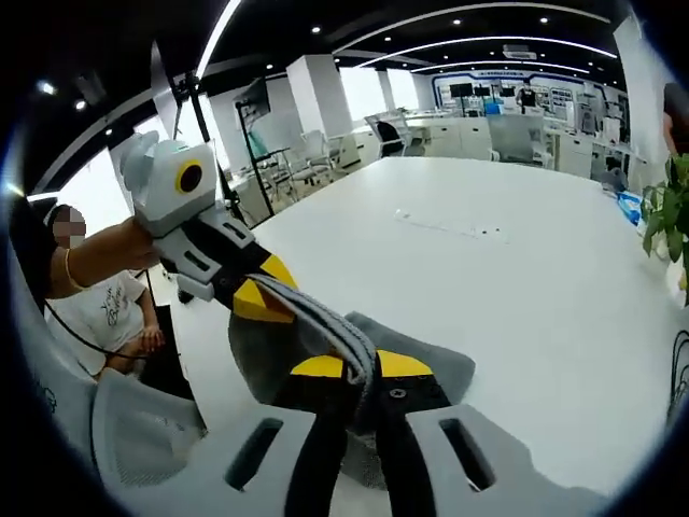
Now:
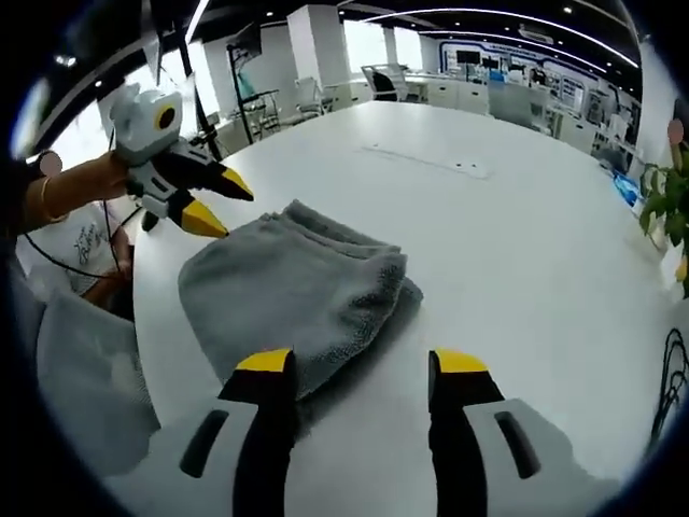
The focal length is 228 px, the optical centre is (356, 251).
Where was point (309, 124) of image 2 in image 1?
[330, 189]
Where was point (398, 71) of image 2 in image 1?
[398, 115]
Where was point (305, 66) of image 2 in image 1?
[308, 117]
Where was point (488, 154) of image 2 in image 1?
[503, 211]
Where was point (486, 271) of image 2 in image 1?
[514, 334]
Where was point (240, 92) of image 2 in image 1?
[252, 150]
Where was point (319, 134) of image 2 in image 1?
[343, 202]
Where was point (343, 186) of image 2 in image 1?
[384, 267]
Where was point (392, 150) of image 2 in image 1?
[419, 220]
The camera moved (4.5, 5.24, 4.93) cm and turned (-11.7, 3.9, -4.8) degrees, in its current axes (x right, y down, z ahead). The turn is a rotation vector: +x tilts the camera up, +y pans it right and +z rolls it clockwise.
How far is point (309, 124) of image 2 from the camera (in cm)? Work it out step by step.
Same point in image 1: (330, 189)
Lens distortion: too large to triangulate
Depth ~ 76.2 cm
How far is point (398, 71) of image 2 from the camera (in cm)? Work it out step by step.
Same point in image 1: (398, 115)
Lens distortion: too large to triangulate
Depth ~ 210.3 cm
